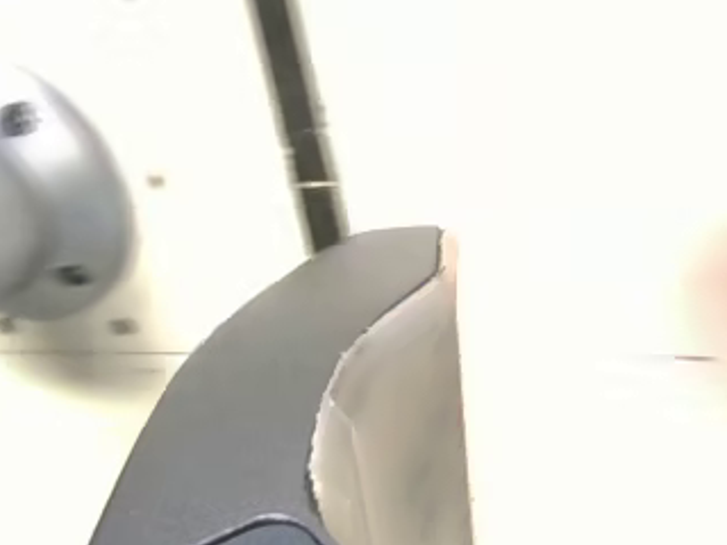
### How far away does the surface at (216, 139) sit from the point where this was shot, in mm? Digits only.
321

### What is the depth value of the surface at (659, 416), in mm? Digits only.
309

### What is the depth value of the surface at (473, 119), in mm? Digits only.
286

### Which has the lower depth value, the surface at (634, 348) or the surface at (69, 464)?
surface at (634, 348)

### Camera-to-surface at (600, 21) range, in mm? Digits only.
260

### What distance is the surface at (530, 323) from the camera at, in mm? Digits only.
311

